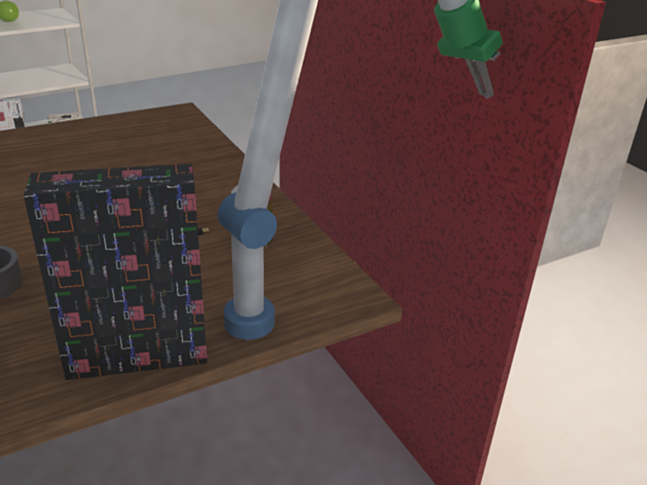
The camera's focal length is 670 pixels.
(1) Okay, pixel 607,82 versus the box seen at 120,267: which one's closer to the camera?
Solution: Measured from the camera, the closer of pixel 607,82 and the box seen at 120,267 is the box seen at 120,267.
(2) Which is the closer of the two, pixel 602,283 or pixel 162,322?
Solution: In the comparison between pixel 602,283 and pixel 162,322, the closer to the camera is pixel 162,322.
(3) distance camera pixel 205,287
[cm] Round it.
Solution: The estimated depth of pixel 205,287 from the camera is 114 centimeters.
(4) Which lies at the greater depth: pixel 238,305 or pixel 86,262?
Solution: As for pixel 238,305 and pixel 86,262, the farther away is pixel 238,305.
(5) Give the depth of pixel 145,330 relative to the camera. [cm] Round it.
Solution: In camera coordinates, pixel 145,330 has a depth of 92 centimeters.
